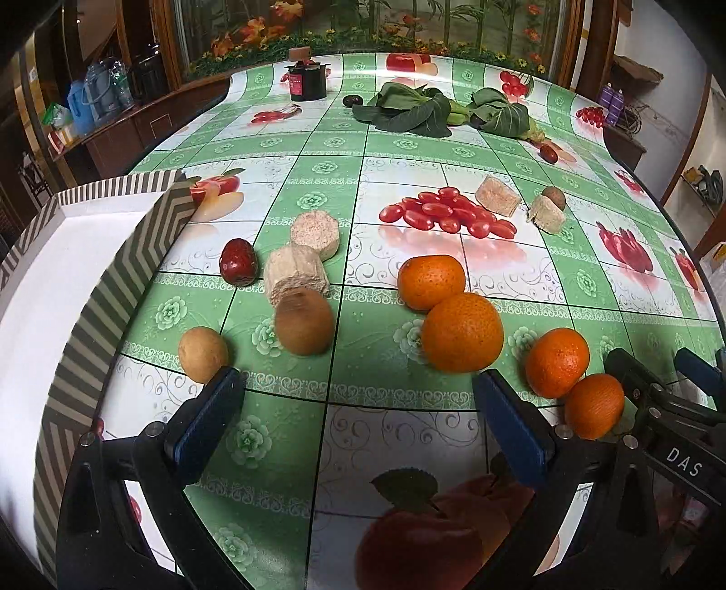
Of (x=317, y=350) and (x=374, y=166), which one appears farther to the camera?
(x=374, y=166)

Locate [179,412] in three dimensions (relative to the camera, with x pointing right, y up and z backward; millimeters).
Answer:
(-60, -39, -73)

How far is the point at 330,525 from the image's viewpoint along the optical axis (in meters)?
0.078

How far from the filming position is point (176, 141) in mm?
286

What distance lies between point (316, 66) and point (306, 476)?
18.60 inches

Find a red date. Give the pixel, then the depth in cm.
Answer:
[237, 262], 13.4 cm

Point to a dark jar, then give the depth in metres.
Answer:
(307, 80), 0.316 metres

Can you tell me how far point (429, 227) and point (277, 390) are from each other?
0.426 ft

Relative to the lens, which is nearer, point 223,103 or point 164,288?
point 164,288

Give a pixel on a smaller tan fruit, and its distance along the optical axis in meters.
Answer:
[202,354], 0.100 meters

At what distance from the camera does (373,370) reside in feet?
0.387

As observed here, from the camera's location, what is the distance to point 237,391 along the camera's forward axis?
0.338ft

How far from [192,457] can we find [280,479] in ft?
0.128

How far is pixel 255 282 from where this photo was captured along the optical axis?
5.72 inches

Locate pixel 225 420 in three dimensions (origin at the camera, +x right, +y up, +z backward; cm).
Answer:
(-5.1, -4.7, -9.0)

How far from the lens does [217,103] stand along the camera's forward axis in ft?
1.278

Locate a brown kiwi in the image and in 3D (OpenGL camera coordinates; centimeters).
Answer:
(303, 320), at (-2.2, -0.9, -10.8)

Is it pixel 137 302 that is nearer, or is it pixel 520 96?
pixel 137 302

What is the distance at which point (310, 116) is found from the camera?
29.7 cm

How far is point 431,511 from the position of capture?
0.081 m

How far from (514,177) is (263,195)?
8.77 inches
